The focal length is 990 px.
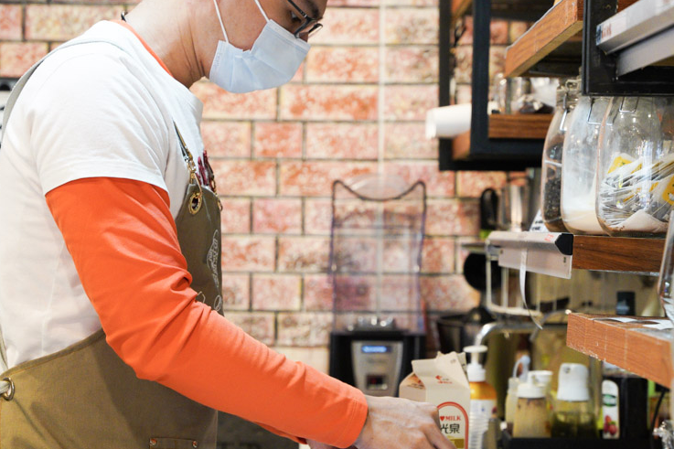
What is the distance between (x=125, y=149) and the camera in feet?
3.98

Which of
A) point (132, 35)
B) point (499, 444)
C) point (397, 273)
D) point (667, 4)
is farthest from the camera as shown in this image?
point (397, 273)

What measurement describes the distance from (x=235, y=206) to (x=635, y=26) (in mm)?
2597

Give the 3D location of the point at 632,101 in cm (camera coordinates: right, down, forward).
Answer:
(36, -15, 123)

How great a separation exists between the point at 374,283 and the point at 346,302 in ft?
0.38

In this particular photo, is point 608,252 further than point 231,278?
No

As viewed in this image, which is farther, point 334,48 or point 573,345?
point 334,48

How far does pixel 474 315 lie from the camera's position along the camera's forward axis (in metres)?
2.99

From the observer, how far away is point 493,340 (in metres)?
2.63

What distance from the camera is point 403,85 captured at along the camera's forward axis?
346 centimetres

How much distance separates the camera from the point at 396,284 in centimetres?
337

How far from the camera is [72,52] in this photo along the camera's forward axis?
4.35 ft

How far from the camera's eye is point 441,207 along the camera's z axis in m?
3.47

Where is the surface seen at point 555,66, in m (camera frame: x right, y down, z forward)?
(0.36, -0.26, 1.65)

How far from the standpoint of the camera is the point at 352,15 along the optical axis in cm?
347

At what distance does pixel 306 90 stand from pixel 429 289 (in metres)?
0.81

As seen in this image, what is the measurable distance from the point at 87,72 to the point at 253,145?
2.21 meters

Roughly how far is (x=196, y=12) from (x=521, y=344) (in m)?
1.40

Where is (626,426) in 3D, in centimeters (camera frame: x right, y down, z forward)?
(59, 41, 203)

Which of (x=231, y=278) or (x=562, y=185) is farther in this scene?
(x=231, y=278)

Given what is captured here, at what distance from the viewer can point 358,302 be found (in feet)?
11.1

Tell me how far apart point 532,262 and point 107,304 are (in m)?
0.65

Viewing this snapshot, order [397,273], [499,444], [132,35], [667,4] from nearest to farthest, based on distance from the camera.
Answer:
[667,4] < [132,35] < [499,444] < [397,273]
